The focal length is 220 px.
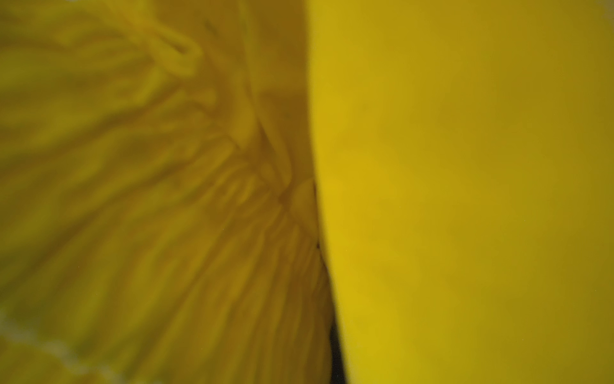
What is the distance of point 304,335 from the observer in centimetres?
7.4

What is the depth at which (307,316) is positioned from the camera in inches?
3.05

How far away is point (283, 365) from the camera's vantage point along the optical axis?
0.064 meters

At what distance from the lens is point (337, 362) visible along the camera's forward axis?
0.081m

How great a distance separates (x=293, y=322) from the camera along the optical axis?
0.240ft

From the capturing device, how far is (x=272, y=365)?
6.3 centimetres
